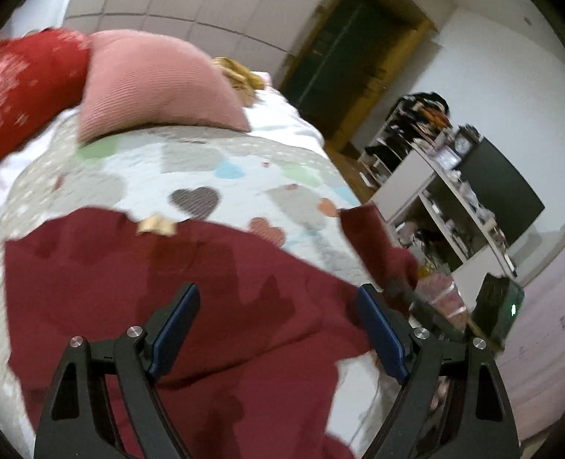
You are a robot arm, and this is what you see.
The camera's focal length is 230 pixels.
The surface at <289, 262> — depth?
0.308 metres
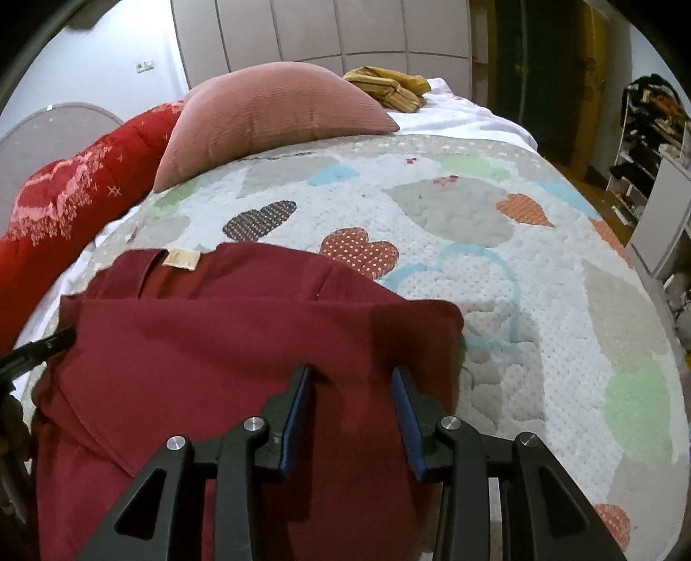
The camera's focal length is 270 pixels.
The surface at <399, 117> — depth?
0.465 metres
